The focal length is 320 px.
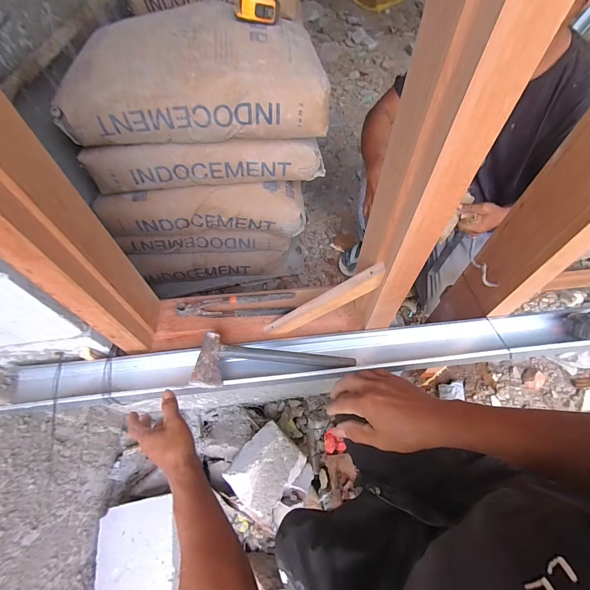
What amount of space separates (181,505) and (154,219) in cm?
70.2

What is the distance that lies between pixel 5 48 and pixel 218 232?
583mm

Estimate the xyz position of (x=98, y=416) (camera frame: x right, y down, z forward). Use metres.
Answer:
(-0.535, 0.329, 0.862)

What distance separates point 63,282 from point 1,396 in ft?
1.25

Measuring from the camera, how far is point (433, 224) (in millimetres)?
356

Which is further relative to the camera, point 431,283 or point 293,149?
point 431,283

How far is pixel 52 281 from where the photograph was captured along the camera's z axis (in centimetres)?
38.1

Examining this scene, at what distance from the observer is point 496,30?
8.01 inches

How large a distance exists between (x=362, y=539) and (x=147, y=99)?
2.882 feet

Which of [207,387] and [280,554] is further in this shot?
[280,554]

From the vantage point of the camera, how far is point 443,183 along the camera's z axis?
307 mm

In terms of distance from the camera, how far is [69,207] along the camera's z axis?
1.226 feet

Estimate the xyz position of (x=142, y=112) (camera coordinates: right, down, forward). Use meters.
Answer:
(-0.307, -0.368, 0.640)

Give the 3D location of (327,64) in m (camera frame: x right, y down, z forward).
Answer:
(0.223, -1.568, 2.161)

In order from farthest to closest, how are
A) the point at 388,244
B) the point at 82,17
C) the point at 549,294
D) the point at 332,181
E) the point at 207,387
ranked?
the point at 332,181, the point at 549,294, the point at 82,17, the point at 207,387, the point at 388,244

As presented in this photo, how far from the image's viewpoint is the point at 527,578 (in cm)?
17.4

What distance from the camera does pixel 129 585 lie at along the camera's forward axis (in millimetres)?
729

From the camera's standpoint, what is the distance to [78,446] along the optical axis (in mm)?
776

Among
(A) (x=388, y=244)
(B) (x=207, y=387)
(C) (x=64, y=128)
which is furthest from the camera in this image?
(C) (x=64, y=128)

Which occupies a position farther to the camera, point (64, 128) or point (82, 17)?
point (82, 17)

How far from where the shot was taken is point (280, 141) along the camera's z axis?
74.7 cm

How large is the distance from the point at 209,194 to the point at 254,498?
0.81 m

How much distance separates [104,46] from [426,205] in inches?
29.95
